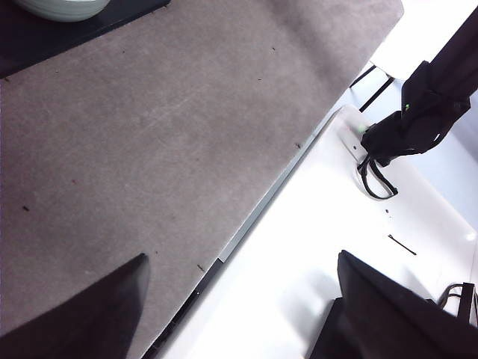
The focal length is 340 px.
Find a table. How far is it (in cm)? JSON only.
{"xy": [149, 164], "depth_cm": 34.2}
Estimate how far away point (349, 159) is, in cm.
49.4
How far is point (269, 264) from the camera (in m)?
0.362
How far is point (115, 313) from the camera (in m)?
0.096
